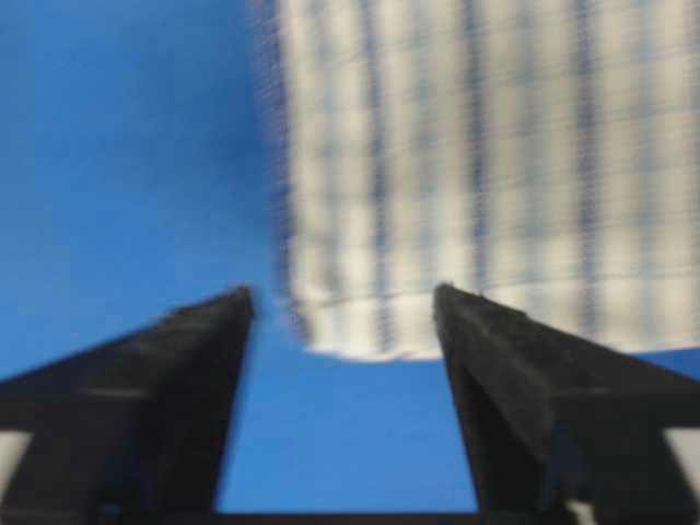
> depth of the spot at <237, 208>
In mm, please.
207 mm.
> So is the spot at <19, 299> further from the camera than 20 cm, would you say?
Yes.
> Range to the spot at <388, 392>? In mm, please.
205 mm.
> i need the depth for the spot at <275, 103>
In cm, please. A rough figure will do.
20 cm.
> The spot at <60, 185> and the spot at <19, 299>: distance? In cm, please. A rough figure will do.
4 cm.
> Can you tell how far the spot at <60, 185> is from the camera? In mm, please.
224 mm.
